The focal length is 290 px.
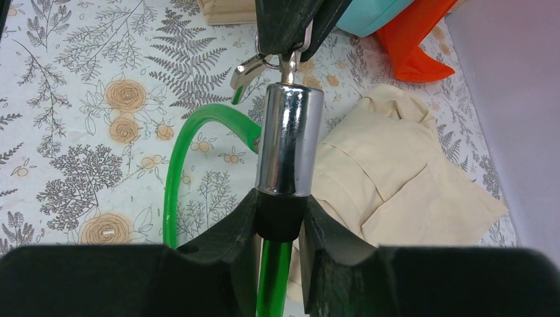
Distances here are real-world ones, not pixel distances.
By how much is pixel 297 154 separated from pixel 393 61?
0.42m

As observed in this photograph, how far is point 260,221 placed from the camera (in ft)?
0.36

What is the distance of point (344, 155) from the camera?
0.33 meters

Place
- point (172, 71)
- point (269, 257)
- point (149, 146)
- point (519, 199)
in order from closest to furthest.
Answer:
point (269, 257) < point (149, 146) < point (172, 71) < point (519, 199)

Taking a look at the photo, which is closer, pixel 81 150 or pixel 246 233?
pixel 246 233

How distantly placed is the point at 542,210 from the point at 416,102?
309 mm

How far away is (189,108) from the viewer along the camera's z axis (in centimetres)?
33.7

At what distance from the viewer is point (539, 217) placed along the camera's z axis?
1.566 feet

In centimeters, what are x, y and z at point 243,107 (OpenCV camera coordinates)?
(-4.5, -6.3, 36.4)

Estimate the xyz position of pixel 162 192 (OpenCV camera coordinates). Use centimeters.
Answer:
(-11.9, 3.5, 29.6)

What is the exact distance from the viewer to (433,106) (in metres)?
0.51

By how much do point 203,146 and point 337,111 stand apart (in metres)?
0.20

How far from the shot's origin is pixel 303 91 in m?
0.10

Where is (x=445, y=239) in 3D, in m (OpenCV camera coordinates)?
(0.203, 0.100, 0.353)

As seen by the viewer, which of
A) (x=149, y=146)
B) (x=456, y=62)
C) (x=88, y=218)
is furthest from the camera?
(x=456, y=62)

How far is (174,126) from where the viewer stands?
324 mm

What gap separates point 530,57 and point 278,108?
2.004 feet

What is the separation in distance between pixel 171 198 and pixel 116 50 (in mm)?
185

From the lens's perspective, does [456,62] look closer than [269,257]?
No

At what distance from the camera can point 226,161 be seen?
33.2cm

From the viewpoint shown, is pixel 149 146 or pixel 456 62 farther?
pixel 456 62

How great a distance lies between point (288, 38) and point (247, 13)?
33.9 centimetres

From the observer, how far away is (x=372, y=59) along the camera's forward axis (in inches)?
19.16
